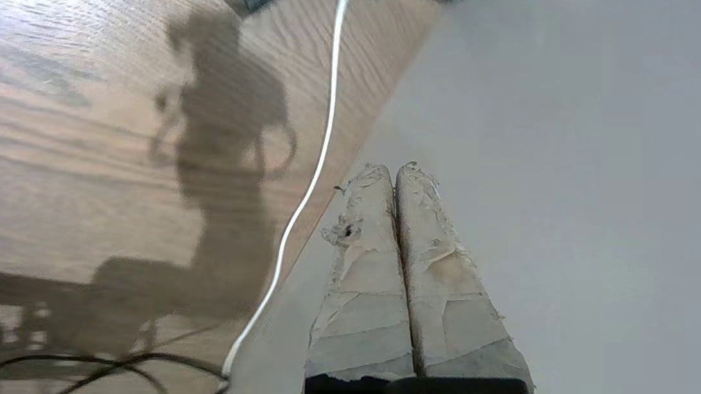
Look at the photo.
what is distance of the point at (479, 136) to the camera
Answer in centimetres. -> 50 cm
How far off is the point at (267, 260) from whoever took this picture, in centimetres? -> 72 cm
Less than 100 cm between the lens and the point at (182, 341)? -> yep
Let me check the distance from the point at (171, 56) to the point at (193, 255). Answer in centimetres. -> 30 cm
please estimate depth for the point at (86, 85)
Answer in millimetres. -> 480 mm
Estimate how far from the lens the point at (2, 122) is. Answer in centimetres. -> 46 cm
